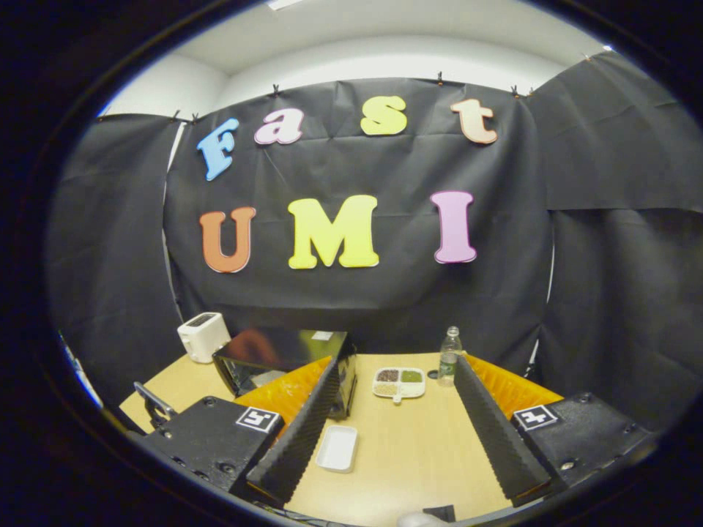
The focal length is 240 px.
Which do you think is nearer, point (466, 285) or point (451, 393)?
point (451, 393)

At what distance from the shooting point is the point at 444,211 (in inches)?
30.05

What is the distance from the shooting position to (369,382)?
0.64 m

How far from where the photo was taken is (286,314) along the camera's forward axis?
0.89 metres

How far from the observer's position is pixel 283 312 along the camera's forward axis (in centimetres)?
89.3

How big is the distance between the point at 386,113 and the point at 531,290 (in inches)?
40.06

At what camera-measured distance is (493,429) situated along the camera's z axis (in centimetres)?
5.8

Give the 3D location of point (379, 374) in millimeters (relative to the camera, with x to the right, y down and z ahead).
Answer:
(77, 402, 666)

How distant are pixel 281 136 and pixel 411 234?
0.72 meters

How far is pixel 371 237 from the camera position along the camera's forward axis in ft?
2.73

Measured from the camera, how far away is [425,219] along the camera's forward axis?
0.79 metres

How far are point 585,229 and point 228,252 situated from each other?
1376mm

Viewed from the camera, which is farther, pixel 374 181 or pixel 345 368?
pixel 374 181

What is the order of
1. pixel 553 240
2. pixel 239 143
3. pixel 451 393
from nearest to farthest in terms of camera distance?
pixel 451 393, pixel 553 240, pixel 239 143

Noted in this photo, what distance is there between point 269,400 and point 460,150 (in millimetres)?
973

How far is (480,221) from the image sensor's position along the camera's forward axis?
2.427ft

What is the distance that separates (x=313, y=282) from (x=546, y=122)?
1263 mm

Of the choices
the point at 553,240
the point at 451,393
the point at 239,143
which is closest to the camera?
the point at 451,393

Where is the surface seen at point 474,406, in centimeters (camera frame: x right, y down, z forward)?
(5.9, 8.4, 8.6)

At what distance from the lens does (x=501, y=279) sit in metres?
0.76

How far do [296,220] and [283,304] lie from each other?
0.37 m

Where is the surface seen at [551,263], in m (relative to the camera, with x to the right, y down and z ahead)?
(0.795, -0.007, 0.682)

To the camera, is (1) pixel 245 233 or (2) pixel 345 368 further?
(1) pixel 245 233
